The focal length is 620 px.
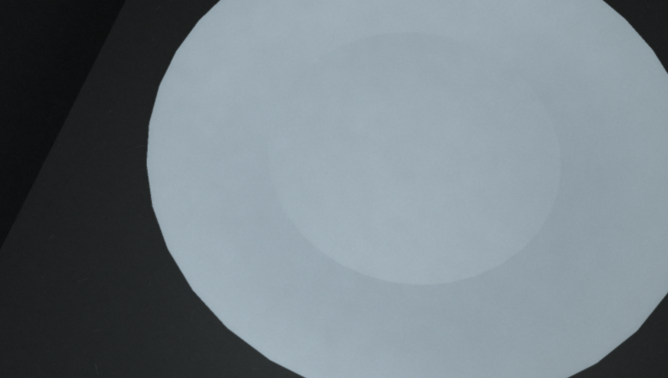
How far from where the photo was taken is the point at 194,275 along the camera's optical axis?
0.693 ft

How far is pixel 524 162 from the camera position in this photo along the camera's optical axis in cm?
24.9

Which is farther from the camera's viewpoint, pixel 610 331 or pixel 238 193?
pixel 238 193

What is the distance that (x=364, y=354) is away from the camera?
0.203 metres

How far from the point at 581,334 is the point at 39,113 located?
0.716 ft

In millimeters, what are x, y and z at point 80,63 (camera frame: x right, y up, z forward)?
(-111, 55, 267)

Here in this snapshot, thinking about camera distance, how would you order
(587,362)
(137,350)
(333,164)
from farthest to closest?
1. (333,164)
2. (137,350)
3. (587,362)

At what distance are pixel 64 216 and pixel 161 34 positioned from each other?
0.096m

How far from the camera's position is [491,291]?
0.726ft

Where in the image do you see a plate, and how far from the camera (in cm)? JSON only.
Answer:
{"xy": [422, 181], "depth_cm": 24.5}

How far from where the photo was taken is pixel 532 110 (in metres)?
0.260

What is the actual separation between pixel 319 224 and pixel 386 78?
75 mm

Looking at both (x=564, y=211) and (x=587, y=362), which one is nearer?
(x=587, y=362)

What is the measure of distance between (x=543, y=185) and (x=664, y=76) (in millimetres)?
66

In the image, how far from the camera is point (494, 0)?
0.910ft

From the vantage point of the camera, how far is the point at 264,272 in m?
0.219

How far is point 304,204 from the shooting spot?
0.241 meters

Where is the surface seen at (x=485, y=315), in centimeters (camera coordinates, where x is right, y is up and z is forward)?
(5.3, -4.4, 21.4)
